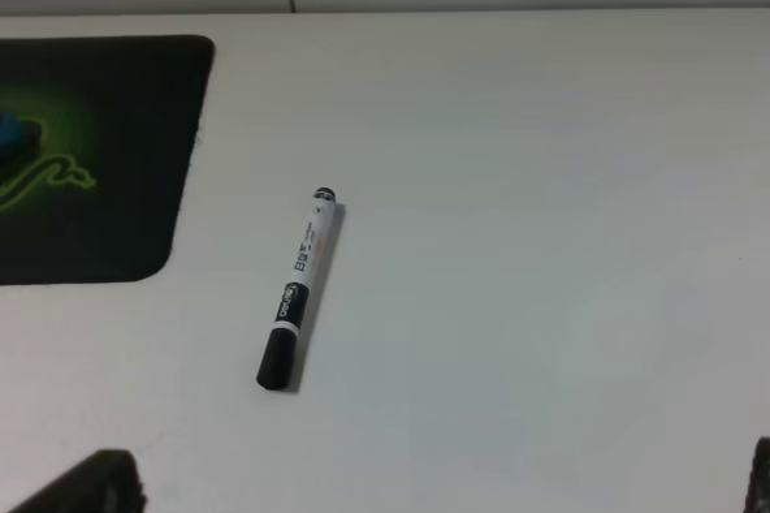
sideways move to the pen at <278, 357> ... Left 75 millimeters.
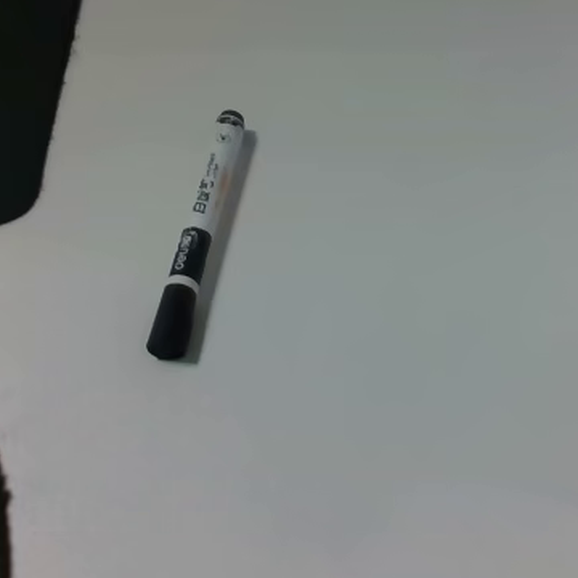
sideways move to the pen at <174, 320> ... Left 75 millimeters.
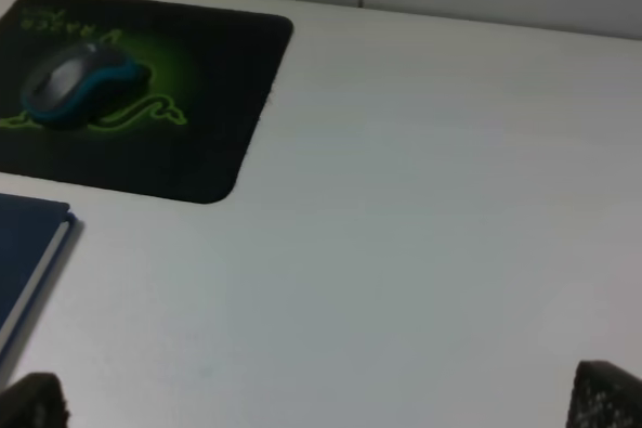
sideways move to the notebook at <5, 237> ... Left 200 millimeters.
